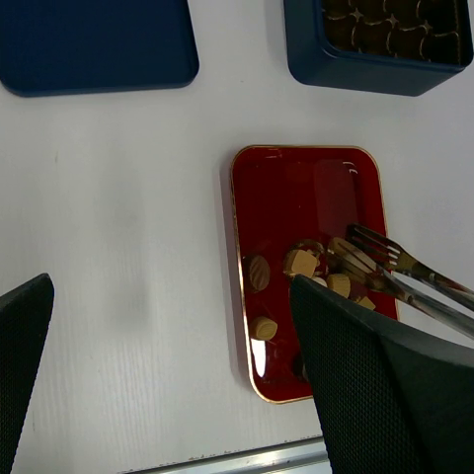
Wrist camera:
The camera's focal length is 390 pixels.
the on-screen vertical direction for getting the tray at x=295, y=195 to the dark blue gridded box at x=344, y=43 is up
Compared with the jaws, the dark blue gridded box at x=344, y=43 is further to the right in the image.
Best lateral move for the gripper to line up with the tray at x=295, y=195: right.
